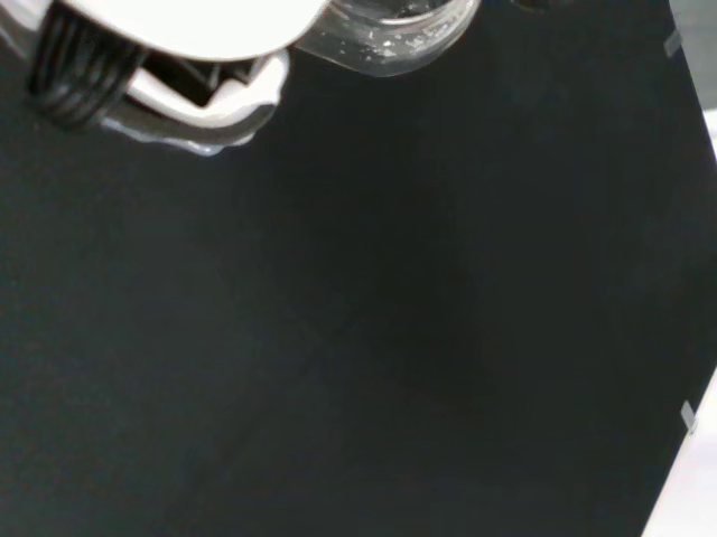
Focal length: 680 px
depth from camera for the surface at (x=697, y=423)
No need to be exact.
Answer:
About 0.82 m
I'd like the distance from the camera to the surface at (x=24, y=464). No need to be exact.
Answer:
About 0.35 m
I'm wondering how far the surface at (x=329, y=185) is from the surface at (x=24, y=464). No need to be exact.
Answer:
About 0.25 m
Need depth of the surface at (x=667, y=59) from the camera. No need to be exact.
Answer:
About 0.77 m
Roughly how far is the surface at (x=393, y=99) from the surface at (x=52, y=310) in the actual scene? No need to be exact.
Answer:
About 0.28 m
